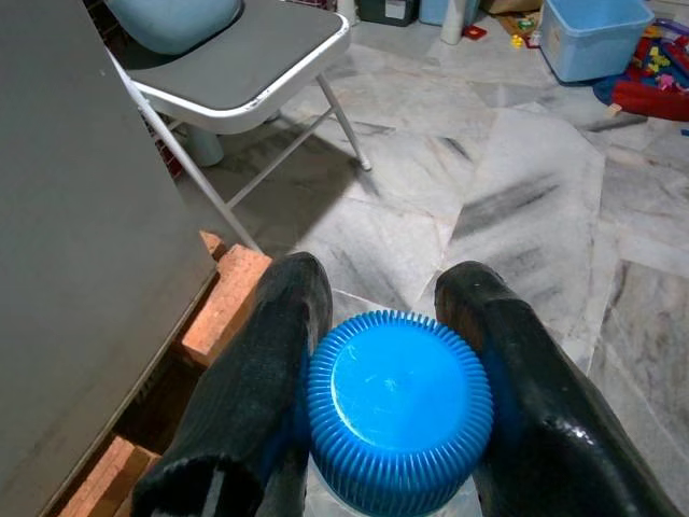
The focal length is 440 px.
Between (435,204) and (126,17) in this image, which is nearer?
(126,17)

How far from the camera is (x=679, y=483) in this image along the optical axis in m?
0.749

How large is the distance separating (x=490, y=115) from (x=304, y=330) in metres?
1.409

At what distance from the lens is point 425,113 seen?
1.347m

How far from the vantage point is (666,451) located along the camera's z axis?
77.7cm

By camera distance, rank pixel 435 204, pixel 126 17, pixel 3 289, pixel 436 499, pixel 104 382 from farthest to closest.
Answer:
pixel 435 204 → pixel 126 17 → pixel 104 382 → pixel 3 289 → pixel 436 499

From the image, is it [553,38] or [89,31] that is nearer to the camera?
[89,31]

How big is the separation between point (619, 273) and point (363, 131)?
0.771 meters

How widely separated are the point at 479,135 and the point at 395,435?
52.46 inches

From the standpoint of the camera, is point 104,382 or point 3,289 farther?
point 104,382

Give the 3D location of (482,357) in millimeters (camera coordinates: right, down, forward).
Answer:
(23, 17, 72)

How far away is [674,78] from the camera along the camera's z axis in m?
1.334

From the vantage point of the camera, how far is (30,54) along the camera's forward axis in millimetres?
371

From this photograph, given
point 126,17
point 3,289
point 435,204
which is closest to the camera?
point 3,289

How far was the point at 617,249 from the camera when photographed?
101.9cm

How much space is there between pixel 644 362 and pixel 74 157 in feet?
3.364

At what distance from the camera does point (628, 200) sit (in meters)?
1.105

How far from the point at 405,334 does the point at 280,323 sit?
21mm

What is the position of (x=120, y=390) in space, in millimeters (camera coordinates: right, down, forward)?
(-314, 191, 610)

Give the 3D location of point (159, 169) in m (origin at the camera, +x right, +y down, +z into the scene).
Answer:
(-0.238, -0.110, 0.562)

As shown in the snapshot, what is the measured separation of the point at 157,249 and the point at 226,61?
1.366 feet

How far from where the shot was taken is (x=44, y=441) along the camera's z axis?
0.514 m

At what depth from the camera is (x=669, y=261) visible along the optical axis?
3.259 ft
